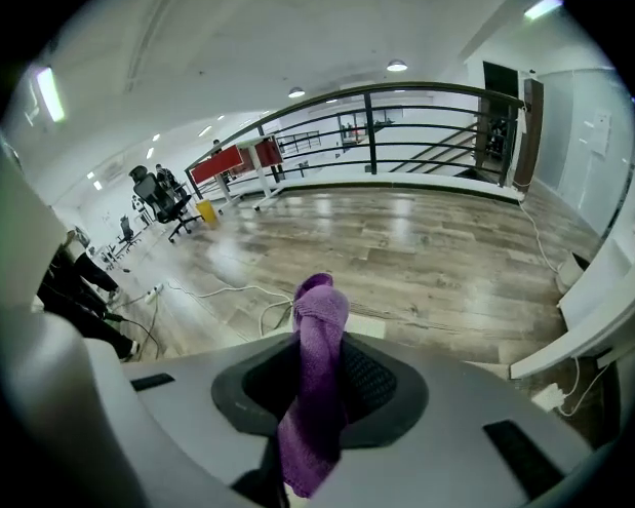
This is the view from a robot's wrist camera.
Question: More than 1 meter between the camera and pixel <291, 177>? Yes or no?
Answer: yes

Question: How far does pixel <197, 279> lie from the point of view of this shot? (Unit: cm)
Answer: 101 centimeters

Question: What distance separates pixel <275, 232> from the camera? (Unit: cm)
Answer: 123 centimeters

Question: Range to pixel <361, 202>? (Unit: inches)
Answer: 51 inches

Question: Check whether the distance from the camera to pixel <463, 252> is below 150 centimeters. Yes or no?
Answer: yes

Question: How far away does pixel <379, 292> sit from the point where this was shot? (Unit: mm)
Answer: 618 millimeters

